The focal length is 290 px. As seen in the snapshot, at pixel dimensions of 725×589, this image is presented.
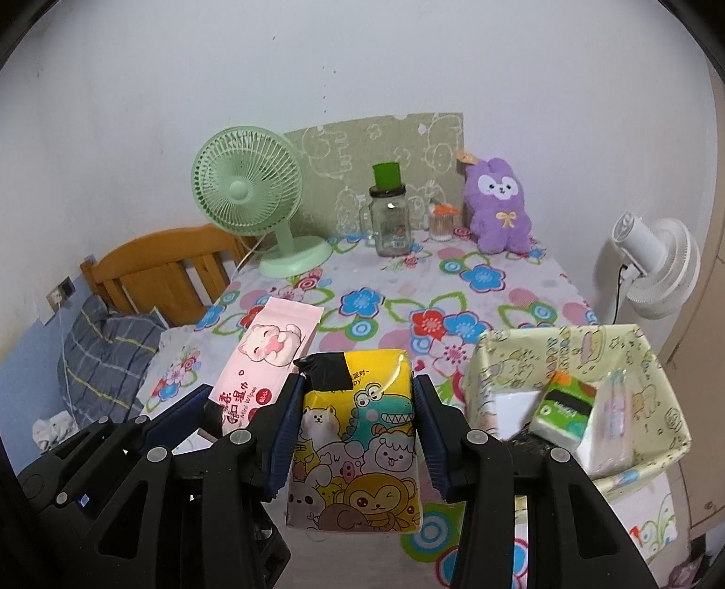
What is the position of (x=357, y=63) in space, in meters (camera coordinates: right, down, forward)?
(-0.008, -0.500, 0.474)

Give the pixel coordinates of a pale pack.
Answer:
[610,424]

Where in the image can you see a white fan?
[659,266]

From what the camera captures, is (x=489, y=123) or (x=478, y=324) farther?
(x=489, y=123)

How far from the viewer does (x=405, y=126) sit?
0.554 metres

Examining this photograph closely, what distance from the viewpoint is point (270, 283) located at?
1.874 ft

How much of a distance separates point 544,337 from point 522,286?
0.250 m

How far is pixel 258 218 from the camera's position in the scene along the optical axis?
0.480 meters

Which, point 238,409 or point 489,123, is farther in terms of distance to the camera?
point 489,123

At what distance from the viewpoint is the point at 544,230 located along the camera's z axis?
63.7cm

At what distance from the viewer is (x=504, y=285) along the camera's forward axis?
447 millimetres

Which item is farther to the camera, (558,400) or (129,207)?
(129,207)

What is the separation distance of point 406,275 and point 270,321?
1.280 ft

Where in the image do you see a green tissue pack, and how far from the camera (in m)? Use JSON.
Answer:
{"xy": [563, 407], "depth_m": 0.194}

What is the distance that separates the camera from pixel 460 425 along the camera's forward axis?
0.081m

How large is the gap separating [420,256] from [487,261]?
0.134m

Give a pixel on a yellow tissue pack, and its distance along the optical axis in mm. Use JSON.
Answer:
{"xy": [358, 451], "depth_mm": 89}

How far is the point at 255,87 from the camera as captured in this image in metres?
0.510

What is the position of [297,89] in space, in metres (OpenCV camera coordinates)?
(-0.143, -0.464, 0.517)

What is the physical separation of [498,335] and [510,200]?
40.1cm

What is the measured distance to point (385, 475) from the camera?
0.273 ft

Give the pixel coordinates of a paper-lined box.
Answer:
(641, 363)
